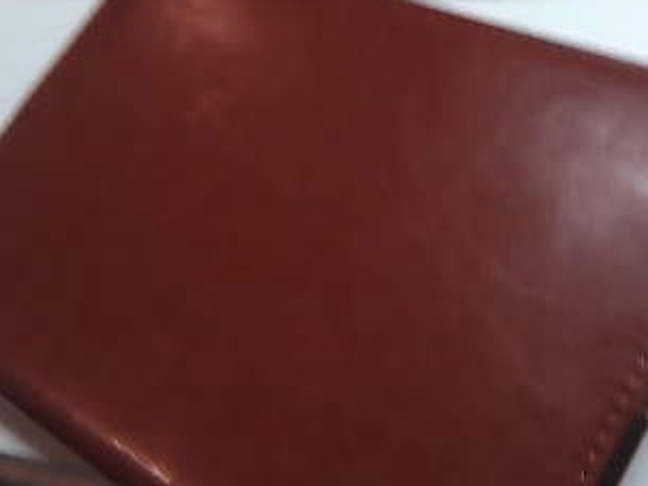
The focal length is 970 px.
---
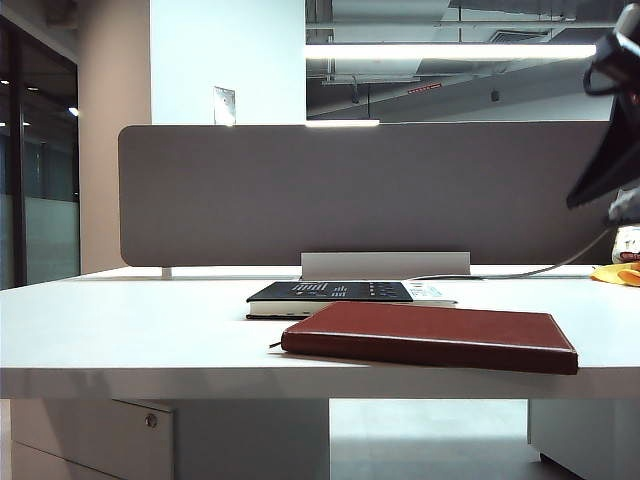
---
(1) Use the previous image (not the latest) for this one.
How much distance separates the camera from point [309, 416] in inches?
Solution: 8.7
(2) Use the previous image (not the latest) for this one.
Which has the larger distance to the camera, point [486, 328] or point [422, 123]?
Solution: point [422, 123]
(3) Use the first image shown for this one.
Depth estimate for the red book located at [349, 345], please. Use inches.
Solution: 8.8
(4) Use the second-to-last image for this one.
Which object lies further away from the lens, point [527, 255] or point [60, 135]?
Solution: point [60, 135]
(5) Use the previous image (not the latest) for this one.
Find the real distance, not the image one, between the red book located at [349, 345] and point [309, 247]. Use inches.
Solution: 1.2
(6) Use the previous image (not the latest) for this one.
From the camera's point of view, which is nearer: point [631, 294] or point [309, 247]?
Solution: point [631, 294]
